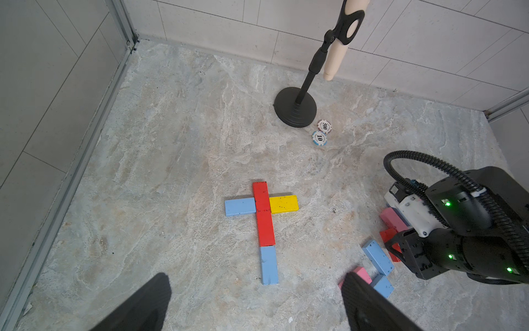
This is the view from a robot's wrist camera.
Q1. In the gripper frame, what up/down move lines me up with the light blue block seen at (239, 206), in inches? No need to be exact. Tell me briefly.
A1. The gripper should go 5 inches down.

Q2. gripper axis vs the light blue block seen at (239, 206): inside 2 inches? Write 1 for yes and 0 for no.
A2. 0

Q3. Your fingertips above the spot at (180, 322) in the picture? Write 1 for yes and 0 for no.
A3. 1.

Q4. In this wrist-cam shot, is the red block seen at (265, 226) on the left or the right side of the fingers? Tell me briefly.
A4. I'd say right.

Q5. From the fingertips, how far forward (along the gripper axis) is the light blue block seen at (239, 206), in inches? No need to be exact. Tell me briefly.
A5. I'd say 9 inches.

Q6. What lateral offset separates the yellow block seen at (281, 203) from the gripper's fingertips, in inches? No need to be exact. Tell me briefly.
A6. Something like 2 inches to the right.

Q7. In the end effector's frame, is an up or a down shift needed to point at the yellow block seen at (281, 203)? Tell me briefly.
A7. You'd move down.

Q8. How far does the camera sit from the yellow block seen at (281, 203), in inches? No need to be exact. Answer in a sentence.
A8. The camera is 15 inches from the yellow block seen at (281, 203).

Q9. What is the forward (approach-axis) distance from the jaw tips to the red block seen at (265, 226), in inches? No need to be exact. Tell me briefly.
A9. 8 inches ahead.

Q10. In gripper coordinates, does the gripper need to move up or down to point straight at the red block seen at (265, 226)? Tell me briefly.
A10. Move down.

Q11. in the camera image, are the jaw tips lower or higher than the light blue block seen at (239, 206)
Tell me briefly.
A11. The jaw tips are lower in the camera image.

